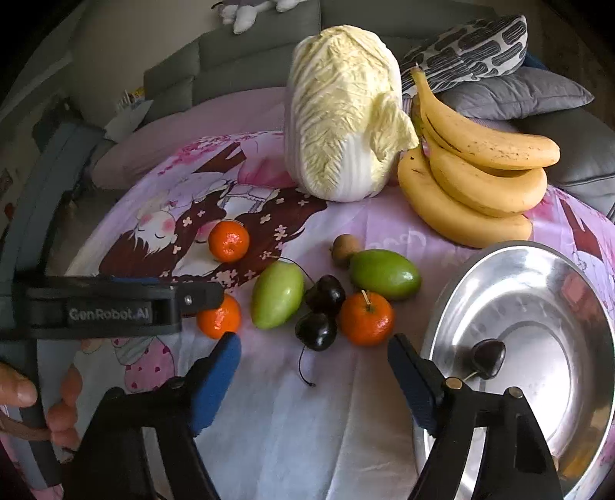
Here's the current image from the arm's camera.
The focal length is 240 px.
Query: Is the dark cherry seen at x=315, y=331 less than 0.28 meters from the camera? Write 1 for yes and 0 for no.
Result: 1
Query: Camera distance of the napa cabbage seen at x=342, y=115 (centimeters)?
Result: 14.9
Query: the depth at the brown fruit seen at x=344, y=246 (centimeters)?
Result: 18.8
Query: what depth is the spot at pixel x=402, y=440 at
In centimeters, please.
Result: 11.4
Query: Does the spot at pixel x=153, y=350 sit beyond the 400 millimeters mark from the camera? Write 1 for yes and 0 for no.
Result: 0
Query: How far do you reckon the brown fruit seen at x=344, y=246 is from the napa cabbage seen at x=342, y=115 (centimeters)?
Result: 10.5
